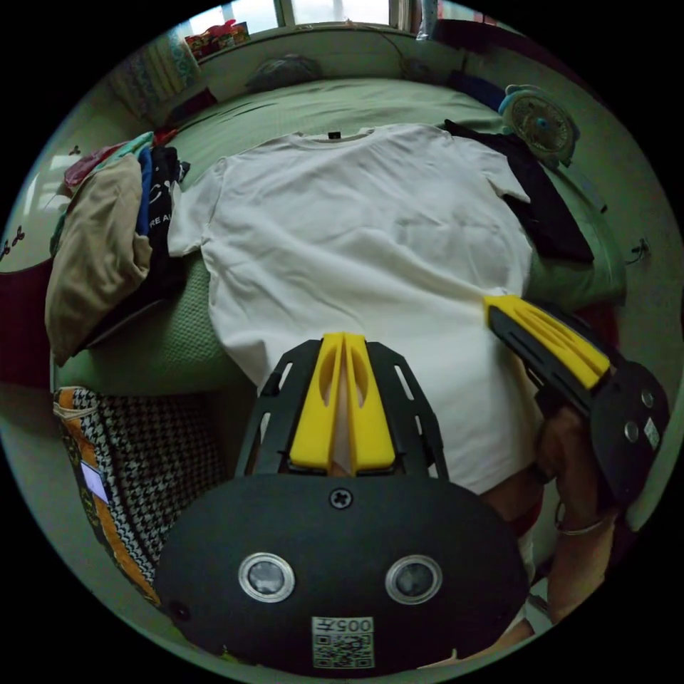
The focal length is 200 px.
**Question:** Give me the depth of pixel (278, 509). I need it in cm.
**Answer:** 4.3 cm or so.

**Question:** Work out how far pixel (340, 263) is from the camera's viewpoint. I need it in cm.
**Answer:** Somewhere near 22.1 cm.

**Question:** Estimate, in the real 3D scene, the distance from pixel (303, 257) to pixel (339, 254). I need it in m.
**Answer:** ~0.043 m

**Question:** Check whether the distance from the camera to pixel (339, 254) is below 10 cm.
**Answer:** No.

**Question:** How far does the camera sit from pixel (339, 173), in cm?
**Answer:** 24.0 cm.

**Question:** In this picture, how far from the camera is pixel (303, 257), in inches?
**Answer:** The camera is 8.8 in from pixel (303, 257).

